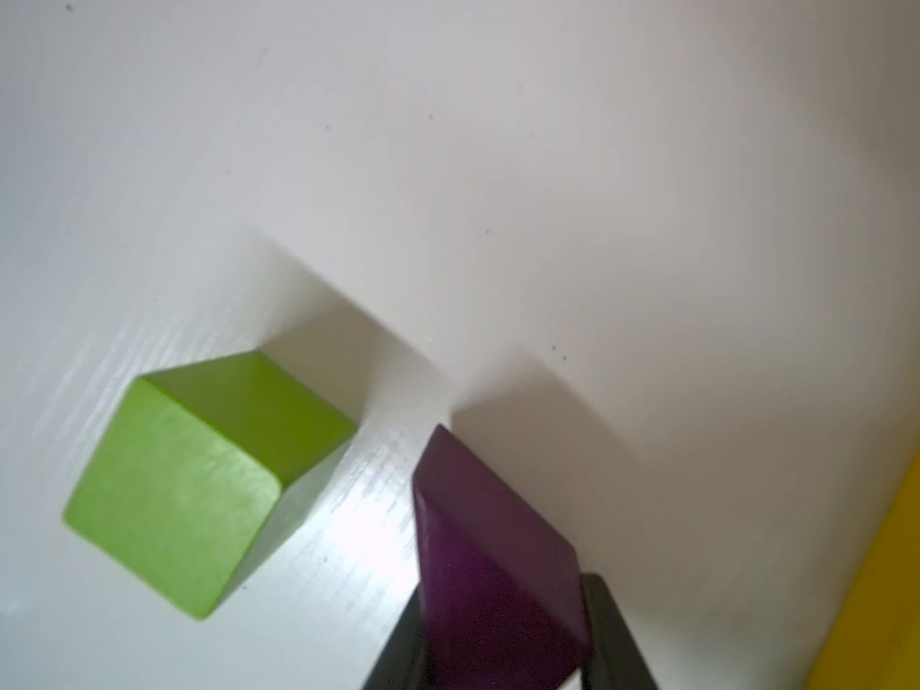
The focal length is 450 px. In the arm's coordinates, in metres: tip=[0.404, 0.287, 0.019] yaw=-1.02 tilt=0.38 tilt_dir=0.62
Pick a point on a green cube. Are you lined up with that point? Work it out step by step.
Green cube: pixel (198, 484)
Going straight down, the gripper lands at: (506, 605)
Gap right in the image ≈ -0.052 m
Gap up in the image ≈ 0.031 m
Image right, in the arm's axes = (cos(yaw), sin(yaw)) = (cos(-1.02), sin(-1.02)) = (0.523, -0.852)
Image up, in the arm's axes = (-sin(yaw), cos(yaw)) = (0.852, 0.523)
Move = gap right × image right + gap up × image up = -0.052 × (0.523, -0.852) + 0.031 × (0.852, 0.523) = (-0.001, 0.061) m
New position = tip + move = (0.404, 0.287) + (-0.001, 0.061) = (0.403, 0.348) m
Length of the move = √((-0.001)² + 0.061²) = 0.061 m
Lined up (within 0.02 m)? 0.061 ≥ 0.02, so no
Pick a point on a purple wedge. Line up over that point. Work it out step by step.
Purple wedge: pixel (490, 582)
Going straight down, the gripper lands at: (506, 605)
Gap right in the image ≈ -0.003 m
Gap up in the image ≈ 0.017 m
Image right, in the arm's axes = (cos(yaw), sin(yaw)) = (cos(-1.02), sin(-1.02)) = (0.523, -0.852)
Image up, in the arm's axes = (-sin(yaw), cos(yaw)) = (0.852, 0.523)
Move = gap right × image right + gap up × image up = -0.003 × (0.523, -0.852) + 0.017 × (0.852, 0.523) = (0.013, 0.011) m
New position = tip + move = (0.404, 0.287) + (0.013, 0.011) = (0.417, 0.298) m
Length of the move = √(0.013² + 0.011²) = 0.017 m
Lined up already (within 0.02 m)? 0.017 < 0.02, so yes
